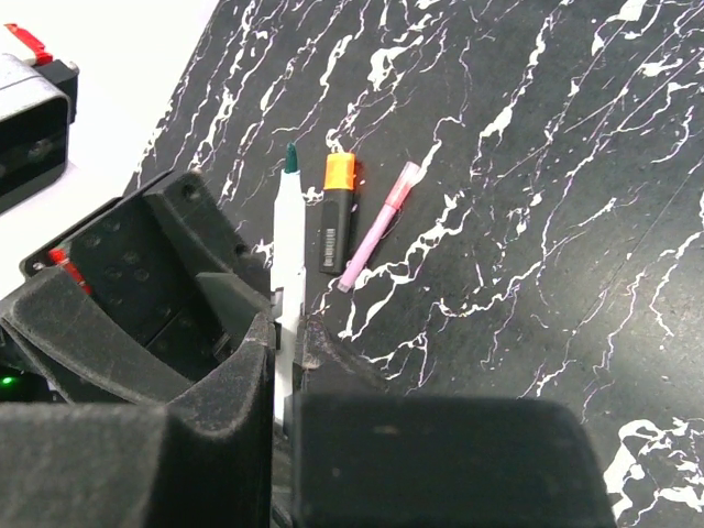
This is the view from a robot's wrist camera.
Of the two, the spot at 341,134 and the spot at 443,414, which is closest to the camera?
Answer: The spot at 443,414.
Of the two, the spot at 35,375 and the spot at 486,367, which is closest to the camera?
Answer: The spot at 35,375.
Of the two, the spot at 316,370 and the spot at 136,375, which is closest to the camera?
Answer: The spot at 316,370.
